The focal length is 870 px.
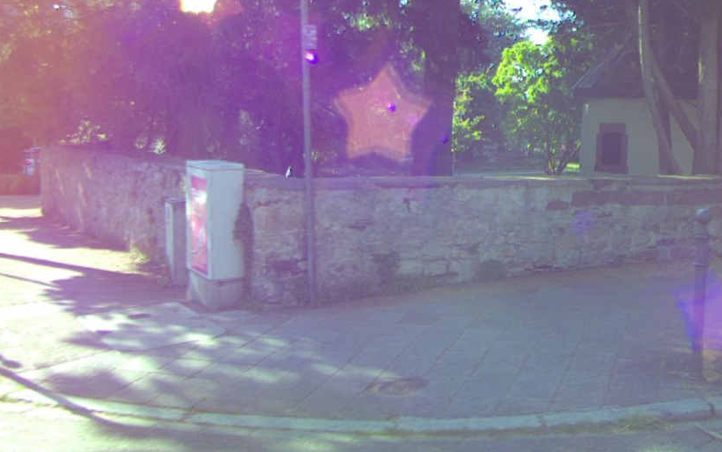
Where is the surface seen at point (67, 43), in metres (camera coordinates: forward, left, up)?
(15.74, 5.05, 3.10)

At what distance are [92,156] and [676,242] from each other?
9286mm

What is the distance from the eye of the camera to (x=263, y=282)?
7727mm

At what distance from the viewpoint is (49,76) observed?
1405 cm

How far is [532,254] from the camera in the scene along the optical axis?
344 inches

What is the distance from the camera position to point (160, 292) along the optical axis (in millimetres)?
9028

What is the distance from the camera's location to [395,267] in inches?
319

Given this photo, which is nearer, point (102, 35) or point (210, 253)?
point (210, 253)

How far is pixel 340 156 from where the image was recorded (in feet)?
190

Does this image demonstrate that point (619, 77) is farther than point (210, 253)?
Yes

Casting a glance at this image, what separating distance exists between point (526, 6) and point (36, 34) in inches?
330

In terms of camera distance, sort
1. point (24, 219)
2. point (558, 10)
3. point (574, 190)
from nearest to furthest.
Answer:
point (574, 190)
point (558, 10)
point (24, 219)

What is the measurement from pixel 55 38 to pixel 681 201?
11094 millimetres

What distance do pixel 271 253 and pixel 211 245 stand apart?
563mm

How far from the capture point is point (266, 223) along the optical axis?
7589 millimetres

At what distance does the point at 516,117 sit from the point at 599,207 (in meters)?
43.1

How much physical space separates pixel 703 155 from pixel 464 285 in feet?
15.6

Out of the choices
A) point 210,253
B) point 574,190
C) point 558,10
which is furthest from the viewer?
point 558,10

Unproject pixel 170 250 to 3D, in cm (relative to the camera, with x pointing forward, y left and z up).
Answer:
(958, 197, -23)

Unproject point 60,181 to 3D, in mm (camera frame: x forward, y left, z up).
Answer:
(17725, 5749, 879)

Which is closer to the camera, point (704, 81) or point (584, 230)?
point (584, 230)

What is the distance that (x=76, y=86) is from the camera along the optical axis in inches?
543

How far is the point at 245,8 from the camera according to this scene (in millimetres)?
13971
